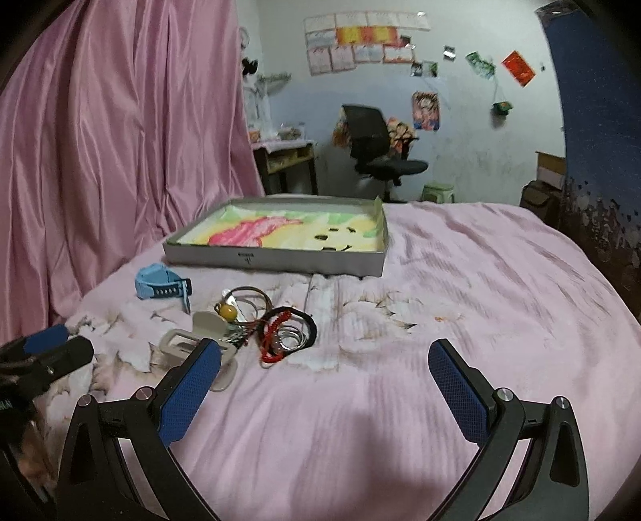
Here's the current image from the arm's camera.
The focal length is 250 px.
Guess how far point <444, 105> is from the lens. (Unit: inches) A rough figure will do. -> 62 in
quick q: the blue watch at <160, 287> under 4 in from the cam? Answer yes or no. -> No
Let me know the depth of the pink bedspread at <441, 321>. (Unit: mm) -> 213 mm
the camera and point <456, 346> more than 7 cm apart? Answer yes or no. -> Yes
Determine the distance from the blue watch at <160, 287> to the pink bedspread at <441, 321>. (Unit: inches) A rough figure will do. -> 12 in
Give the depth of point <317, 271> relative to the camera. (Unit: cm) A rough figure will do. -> 31 cm
